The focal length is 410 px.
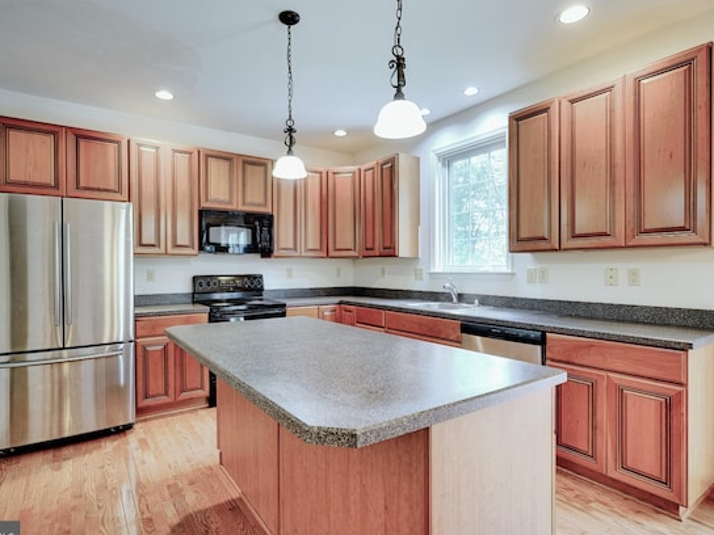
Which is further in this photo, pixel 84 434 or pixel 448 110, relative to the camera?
pixel 448 110

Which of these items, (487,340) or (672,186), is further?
(487,340)

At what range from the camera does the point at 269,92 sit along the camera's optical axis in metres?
3.23

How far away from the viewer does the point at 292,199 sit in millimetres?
4271

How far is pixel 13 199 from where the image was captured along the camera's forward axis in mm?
2597

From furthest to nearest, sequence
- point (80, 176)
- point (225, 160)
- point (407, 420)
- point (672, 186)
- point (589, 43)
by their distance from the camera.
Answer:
1. point (225, 160)
2. point (80, 176)
3. point (589, 43)
4. point (672, 186)
5. point (407, 420)

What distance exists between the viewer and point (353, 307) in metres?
4.08

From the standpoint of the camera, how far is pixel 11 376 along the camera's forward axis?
8.51ft

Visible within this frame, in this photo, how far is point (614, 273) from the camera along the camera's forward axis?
2614 mm

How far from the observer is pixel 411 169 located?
159 inches

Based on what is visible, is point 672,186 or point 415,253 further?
point 415,253

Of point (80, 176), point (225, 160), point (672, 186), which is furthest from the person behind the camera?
point (225, 160)

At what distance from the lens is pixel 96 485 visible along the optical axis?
228cm

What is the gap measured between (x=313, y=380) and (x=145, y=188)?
2924 mm

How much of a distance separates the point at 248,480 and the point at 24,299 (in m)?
1.96

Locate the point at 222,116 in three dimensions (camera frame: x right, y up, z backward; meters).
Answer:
(-1.23, 1.38, -3.72)

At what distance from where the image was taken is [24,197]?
103 inches

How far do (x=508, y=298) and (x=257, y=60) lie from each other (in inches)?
99.4

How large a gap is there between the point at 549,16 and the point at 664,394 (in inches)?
80.1

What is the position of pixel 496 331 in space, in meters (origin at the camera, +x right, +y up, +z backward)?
(0.90, -0.41, -2.65)

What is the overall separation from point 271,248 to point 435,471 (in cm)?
333

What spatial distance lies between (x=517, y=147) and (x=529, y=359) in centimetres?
145

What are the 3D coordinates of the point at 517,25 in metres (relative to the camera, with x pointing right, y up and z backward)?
(0.92, 1.38, -2.37)
